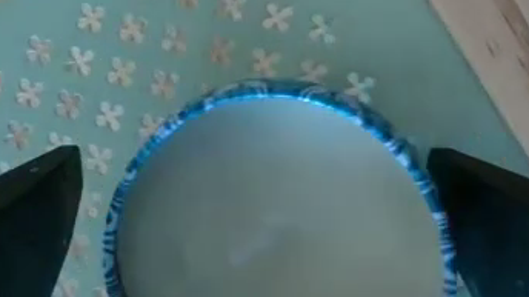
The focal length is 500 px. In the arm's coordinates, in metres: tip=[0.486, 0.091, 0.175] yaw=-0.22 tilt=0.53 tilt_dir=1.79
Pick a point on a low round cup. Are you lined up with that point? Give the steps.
Low round cup: pixel (274, 220)
Where the gripper would land: (260, 180)
Gap right in the image ≈ 0.003 m
Gap up in the image ≈ -0.009 m
Image right, in the arm's axes = (cos(yaw), sin(yaw)) = (cos(-0.22), sin(-0.22)) = (0.976, -0.218)
Image up, in the arm's axes = (-sin(yaw), cos(yaw)) = (0.218, 0.976)
Move = gap right * image right + gap up * image up = 0.003 * (0.976, -0.218) + (-0.009) * (0.218, 0.976) = (0.001, -0.009) m
Goal = tip + move = (0.486, 0.091) + (0.001, -0.009) = (0.487, 0.082) m
Length of the move = sqrt(0.001^2 + (-0.009)^2) = 0.009 m
Lined up (within 0.02 m)? 0.009 < 0.02, so yes
